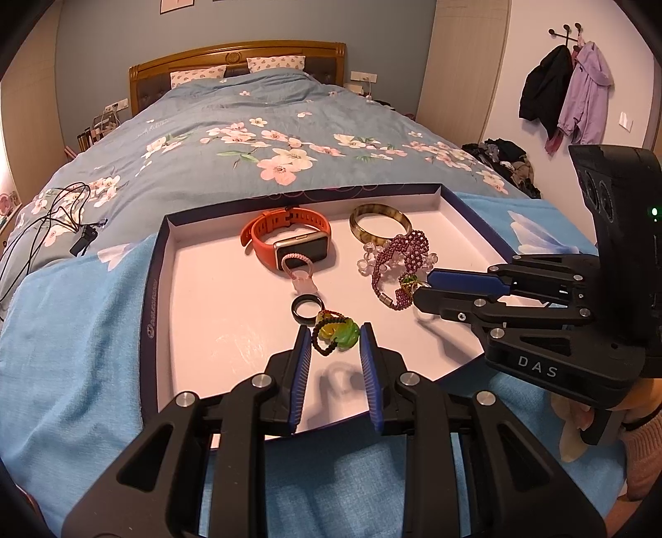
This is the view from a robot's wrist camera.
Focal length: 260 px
(1) how far away is the spot at pixel 408,325 from the camera in this shot
Roughly is fine.
Solution: 0.17 metres.
(2) Which lies at a shorter distance from the camera: the spot at pixel 193,333 or the spot at pixel 123,184?
Solution: The spot at pixel 193,333.
(3) What depth does the camera see the spot at pixel 233,413 at? Roughly is fine.
Solution: 0.06 metres.
(4) How far away does the spot at pixel 285,277 sit from the point where this was shot? Roughly is fine.
Solution: 0.19 metres.
(5) Is the spot at pixel 497,316 nearer to the camera than the spot at pixel 253,315, or the other way round?
Solution: The spot at pixel 497,316.
